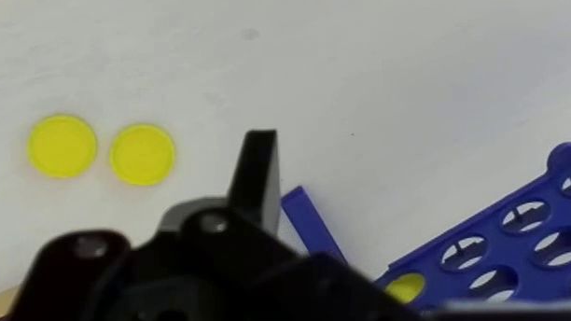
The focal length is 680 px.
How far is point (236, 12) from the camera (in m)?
0.343
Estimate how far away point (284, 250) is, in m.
0.106
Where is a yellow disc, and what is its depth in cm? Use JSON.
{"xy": [140, 154], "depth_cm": 34.6}
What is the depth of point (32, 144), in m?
0.335
